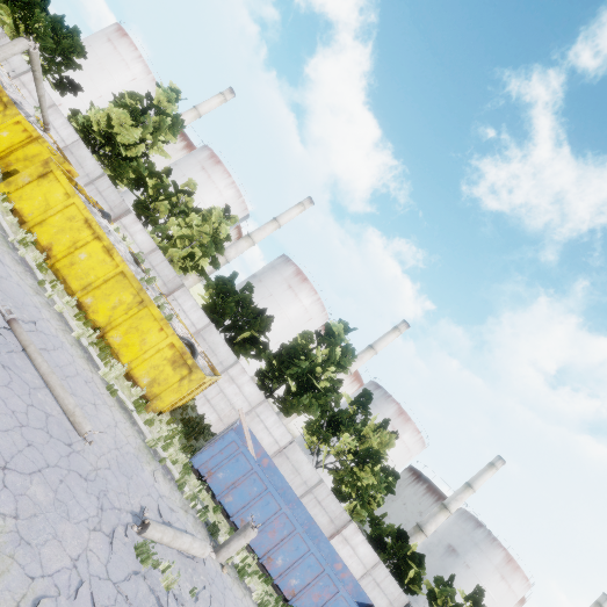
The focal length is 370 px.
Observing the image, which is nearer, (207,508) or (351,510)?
(207,508)

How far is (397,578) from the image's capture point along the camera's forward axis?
2500 cm

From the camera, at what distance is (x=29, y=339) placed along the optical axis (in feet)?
32.5

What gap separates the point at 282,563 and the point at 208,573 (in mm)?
4985

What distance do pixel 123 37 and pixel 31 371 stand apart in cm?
6873

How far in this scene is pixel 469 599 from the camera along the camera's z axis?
24.9 meters

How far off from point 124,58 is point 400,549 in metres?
73.3

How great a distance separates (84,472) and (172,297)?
1529cm

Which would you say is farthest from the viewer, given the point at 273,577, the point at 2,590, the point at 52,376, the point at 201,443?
the point at 201,443

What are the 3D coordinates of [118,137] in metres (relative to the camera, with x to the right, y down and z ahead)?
(-12.28, -10.97, 25.57)

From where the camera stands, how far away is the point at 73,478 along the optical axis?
8.19 meters

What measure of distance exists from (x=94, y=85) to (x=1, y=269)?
6128 cm

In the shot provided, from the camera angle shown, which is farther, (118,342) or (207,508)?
(118,342)

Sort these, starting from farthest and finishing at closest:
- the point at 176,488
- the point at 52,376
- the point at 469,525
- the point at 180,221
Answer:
the point at 469,525 → the point at 180,221 → the point at 176,488 → the point at 52,376

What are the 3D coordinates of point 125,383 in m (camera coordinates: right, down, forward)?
(-7.00, 3.20, 14.67)

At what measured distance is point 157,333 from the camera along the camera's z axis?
50.7ft

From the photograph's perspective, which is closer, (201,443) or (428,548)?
(201,443)

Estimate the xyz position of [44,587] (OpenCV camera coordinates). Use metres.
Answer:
(-4.14, 4.56, 5.81)

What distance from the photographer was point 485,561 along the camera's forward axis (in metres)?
49.8

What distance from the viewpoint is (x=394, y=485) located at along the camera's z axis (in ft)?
94.9

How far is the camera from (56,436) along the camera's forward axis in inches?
340

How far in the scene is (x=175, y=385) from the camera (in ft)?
49.5

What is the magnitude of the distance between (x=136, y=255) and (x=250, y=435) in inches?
417
